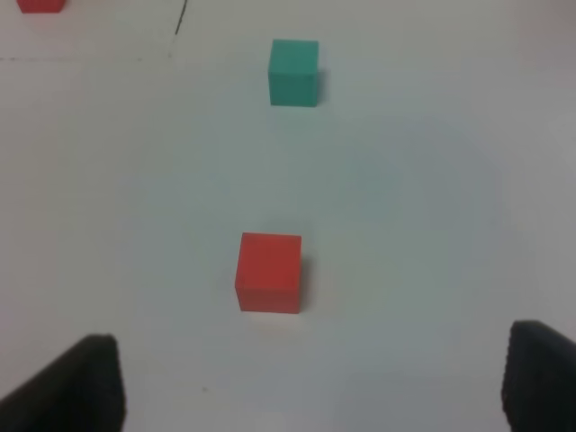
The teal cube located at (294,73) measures 4.1 cm across.
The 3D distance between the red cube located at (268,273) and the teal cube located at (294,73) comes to 18.9 cm.
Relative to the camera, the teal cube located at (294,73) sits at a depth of 45.8 cm.
